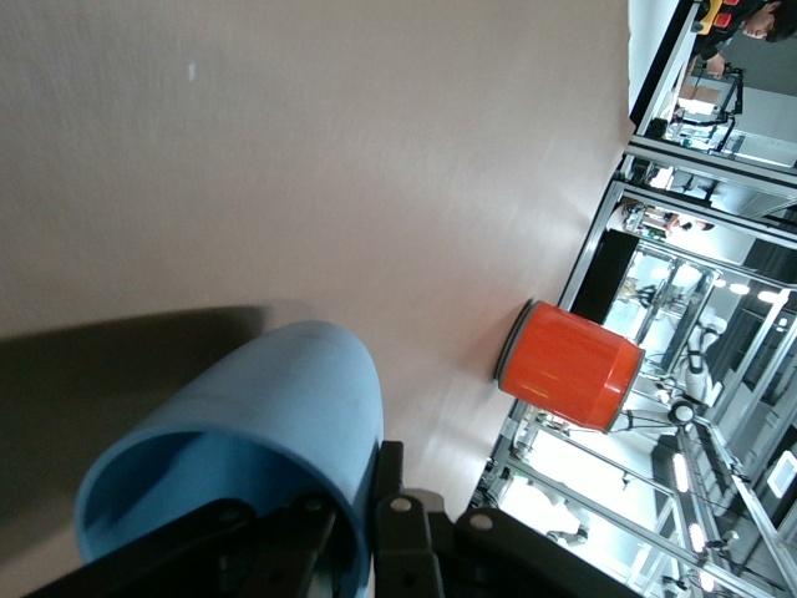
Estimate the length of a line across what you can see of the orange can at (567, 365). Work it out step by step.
Actual size ~ 16.3 cm
Opposite edges: (548, 410), (588, 320)
Apparent size = sqrt((588 - 548)**2 + (410 - 320)**2) = 98 px
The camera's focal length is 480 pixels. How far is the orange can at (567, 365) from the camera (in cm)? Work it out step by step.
Depth = focal length * actual size / apparent size = 480 * 16.3 / 98 = 79.8 cm
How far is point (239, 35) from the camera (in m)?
0.141
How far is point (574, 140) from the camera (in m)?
0.638
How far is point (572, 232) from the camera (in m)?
1.001
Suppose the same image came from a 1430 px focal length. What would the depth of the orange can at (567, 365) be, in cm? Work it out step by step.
Depth = focal length * actual size / apparent size = 1430 * 16.3 / 98 = 237.8 cm
